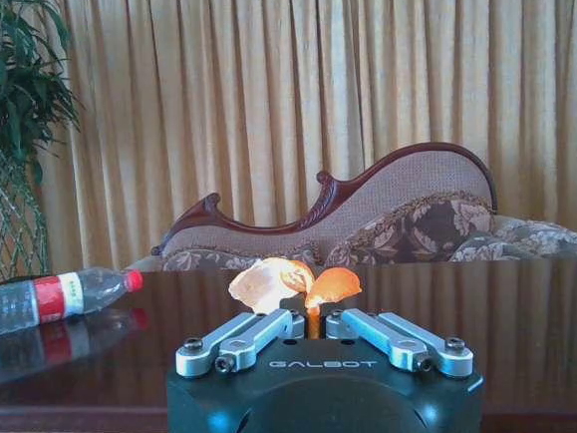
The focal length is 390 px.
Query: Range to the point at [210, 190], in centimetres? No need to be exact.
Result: The camera is 249 centimeters from the point at [210, 190].
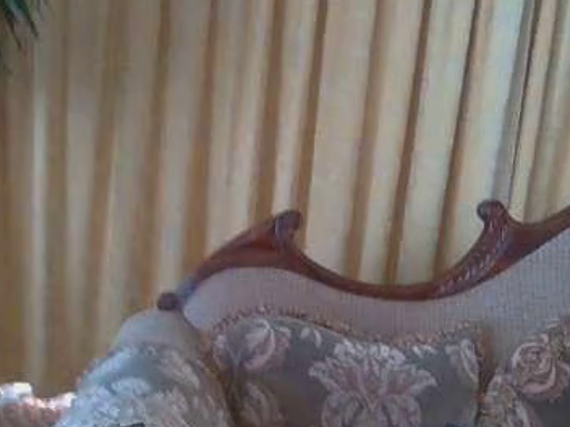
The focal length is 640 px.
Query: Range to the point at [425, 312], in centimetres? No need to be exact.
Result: The camera is 174 centimeters from the point at [425, 312].
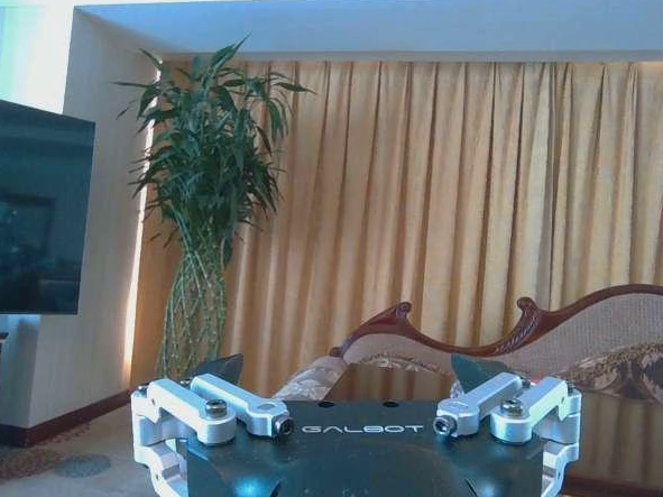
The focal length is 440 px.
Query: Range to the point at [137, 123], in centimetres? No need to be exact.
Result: The camera is 283 centimeters from the point at [137, 123].
